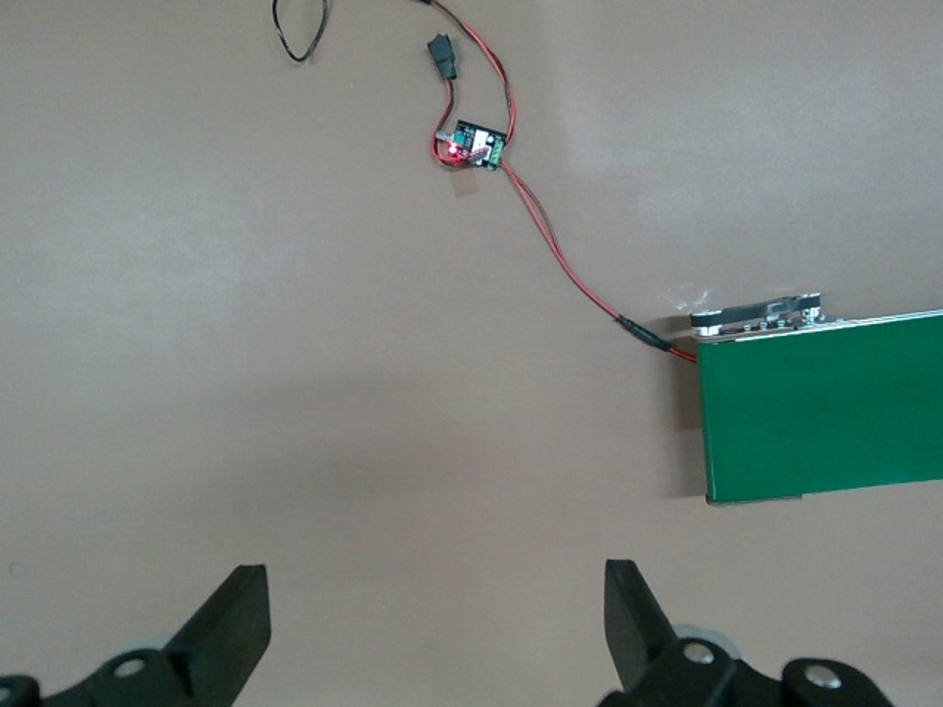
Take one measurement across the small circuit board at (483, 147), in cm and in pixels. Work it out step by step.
Actual size ≈ 4.7 cm
Edges: (453, 137), (501, 153)
Size in pixels = √((501 - 453)² + (153 - 137)²) = 51 px
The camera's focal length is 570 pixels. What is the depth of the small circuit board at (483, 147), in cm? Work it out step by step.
Distance from the camera = focal length · actual size / size in pixels = 570 · 4.7 / 51 = 52.5 cm
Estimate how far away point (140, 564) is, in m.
0.650
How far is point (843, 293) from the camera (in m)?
0.547
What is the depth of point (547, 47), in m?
0.529
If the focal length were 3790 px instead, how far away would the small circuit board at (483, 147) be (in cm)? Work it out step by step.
Distance from the camera = focal length · actual size / size in pixels = 3790 · 4.7 / 51 = 349.3 cm
